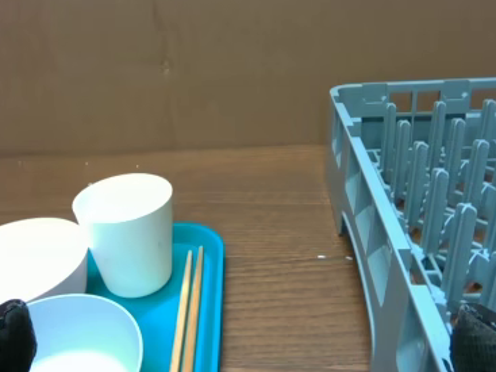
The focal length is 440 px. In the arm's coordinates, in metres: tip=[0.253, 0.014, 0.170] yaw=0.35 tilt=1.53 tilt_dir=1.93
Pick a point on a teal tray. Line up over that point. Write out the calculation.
Teal tray: at (153, 309)
Going straight down, the gripper lands: below the picture
Gap right in the picture ≈ -0.087 m
Gap up in the picture ≈ 0.194 m
Picture right, in the arm's axes = (cos(yaw), sin(yaw)) = (cos(0.35), sin(0.35)) = (0.939, 0.343)
Picture up, in the arm's axes = (-sin(yaw), cos(yaw)) = (-0.343, 0.939)
Move = gap right × picture right + gap up × picture up = -0.087 × (0.939, 0.343) + 0.194 × (-0.343, 0.939) = (-0.148, 0.152) m
Target = tip + move = (0.253, 0.014) + (-0.148, 0.152) = (0.105, 0.166) m
Length of the move = √((-0.148)² + 0.152²) = 0.212 m
Lined up before moving (within 0.02 m)? 0.212 ≥ 0.02, so no
